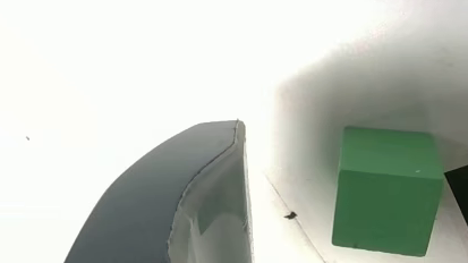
[request] What's the camera depth reading for the green cube? Answer in m. Roughly is fine.
[reply] 0.17 meters
[request] How much is the width of the green cube? Answer in m. Roughly is fine.
[reply] 0.04 meters
